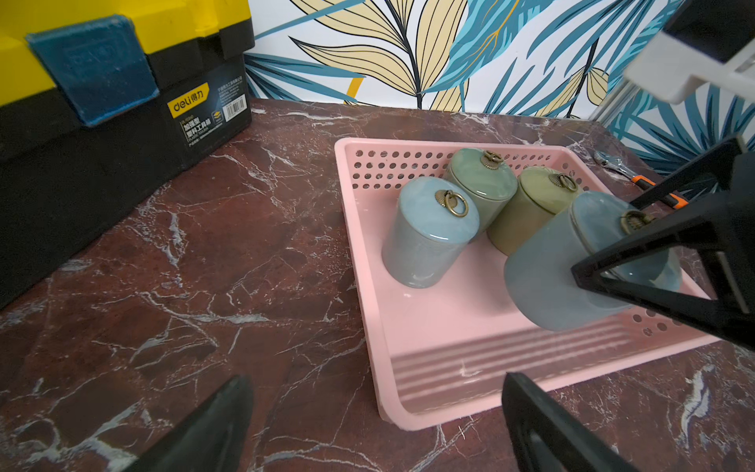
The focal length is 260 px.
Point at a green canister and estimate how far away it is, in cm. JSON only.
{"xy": [546, 192], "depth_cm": 29.1}
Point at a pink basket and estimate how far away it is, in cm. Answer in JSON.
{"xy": [449, 335], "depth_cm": 27.2}
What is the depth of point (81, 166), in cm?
21.9
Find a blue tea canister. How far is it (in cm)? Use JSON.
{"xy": [436, 223], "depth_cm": 23.3}
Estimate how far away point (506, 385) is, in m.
0.093
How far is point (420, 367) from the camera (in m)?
0.248
